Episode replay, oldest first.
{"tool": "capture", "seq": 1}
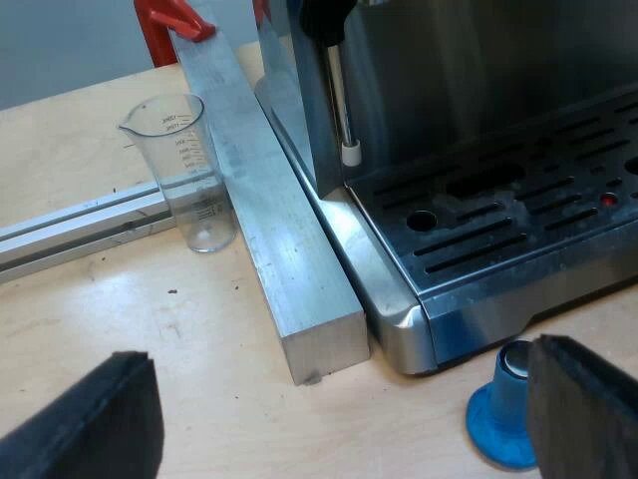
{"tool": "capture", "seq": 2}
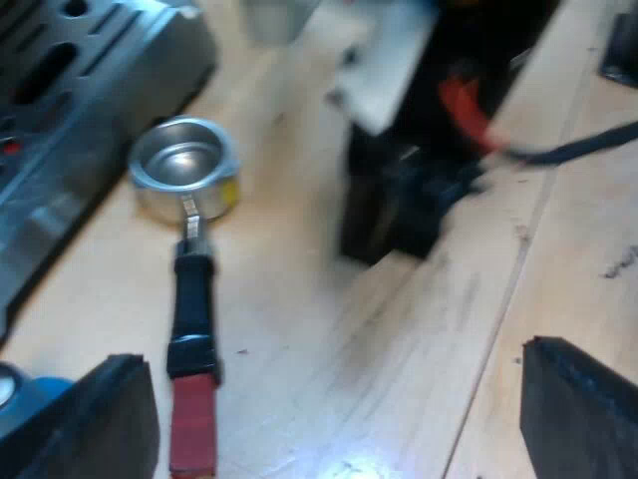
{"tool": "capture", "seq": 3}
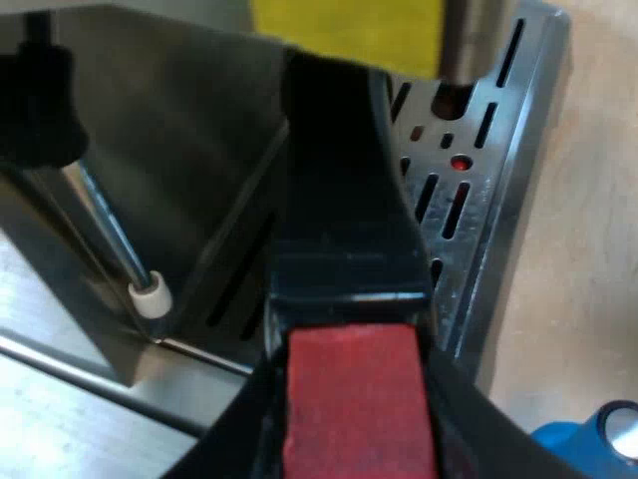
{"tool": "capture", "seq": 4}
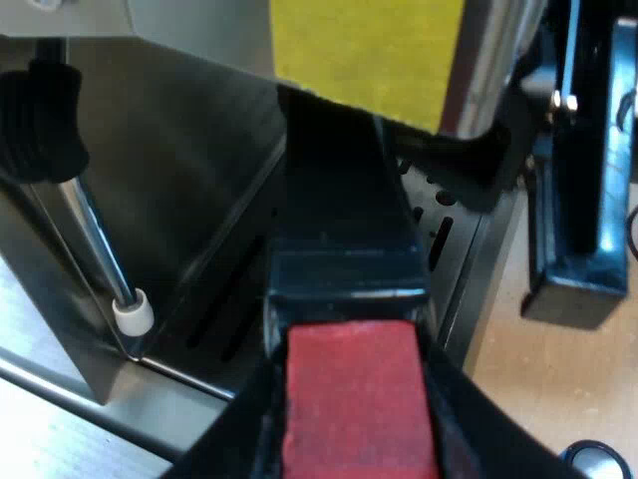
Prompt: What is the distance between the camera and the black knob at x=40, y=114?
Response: about 0.144 m

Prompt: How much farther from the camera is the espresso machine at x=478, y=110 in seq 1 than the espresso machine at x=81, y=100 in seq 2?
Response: 0.071 m

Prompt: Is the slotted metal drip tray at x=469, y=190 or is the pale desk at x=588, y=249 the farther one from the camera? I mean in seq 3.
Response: the pale desk

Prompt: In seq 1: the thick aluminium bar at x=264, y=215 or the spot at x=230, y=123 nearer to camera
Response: the thick aluminium bar at x=264, y=215

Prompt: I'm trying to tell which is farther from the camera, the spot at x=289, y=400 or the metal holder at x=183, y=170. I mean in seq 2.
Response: the metal holder at x=183, y=170

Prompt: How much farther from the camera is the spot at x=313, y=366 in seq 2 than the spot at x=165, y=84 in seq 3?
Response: 0.129 m

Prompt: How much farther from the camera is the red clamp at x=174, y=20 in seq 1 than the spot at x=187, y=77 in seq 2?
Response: 0.218 m

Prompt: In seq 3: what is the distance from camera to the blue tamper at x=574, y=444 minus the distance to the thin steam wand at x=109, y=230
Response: about 0.043 m

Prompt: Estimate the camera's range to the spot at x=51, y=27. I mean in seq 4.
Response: about 0.108 m

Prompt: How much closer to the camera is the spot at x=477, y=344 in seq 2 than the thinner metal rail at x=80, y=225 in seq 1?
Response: 0.122 m

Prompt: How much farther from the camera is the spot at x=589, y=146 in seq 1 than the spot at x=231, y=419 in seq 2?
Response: 0.096 m

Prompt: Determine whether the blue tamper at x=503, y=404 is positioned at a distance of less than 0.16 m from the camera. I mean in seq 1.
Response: no

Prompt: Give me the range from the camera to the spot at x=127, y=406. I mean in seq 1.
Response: about 0.103 m

